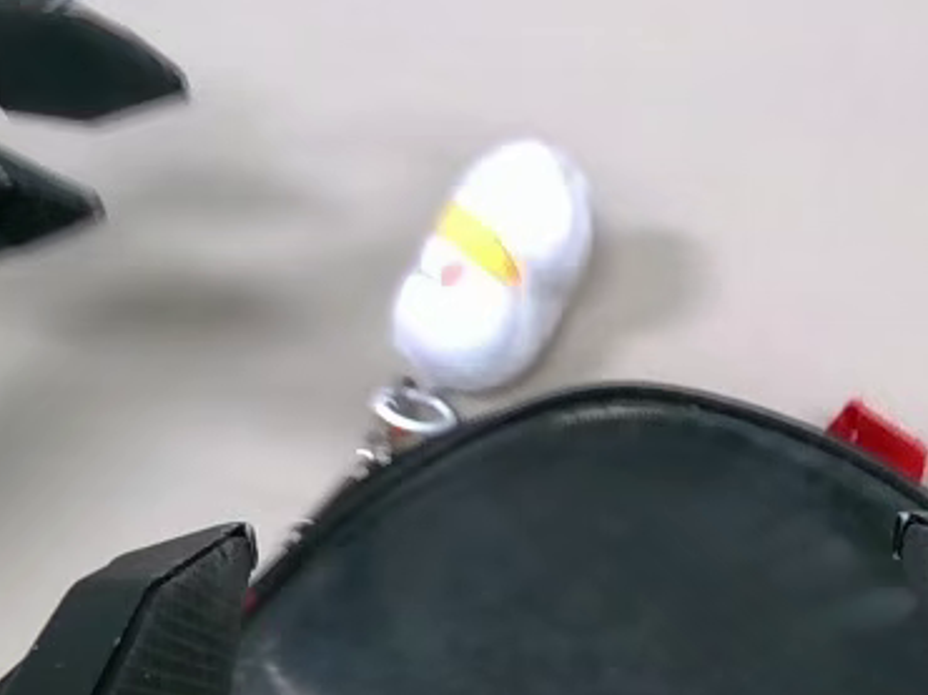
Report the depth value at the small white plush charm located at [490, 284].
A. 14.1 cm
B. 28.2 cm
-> B.
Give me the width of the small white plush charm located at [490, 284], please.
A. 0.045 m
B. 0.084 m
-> A.
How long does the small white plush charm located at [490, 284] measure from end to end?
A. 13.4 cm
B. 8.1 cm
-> B.
